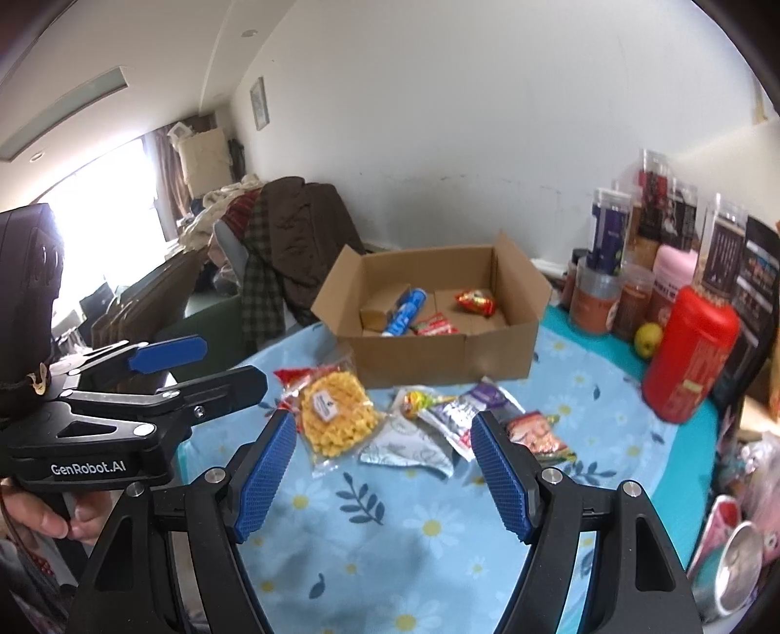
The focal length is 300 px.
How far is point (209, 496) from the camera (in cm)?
6.3
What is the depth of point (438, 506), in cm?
23.4
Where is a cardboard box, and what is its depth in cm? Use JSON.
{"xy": [497, 346], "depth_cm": 31.5}
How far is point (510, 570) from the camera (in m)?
0.170
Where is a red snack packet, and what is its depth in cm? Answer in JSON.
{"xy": [477, 302], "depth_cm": 44.8}
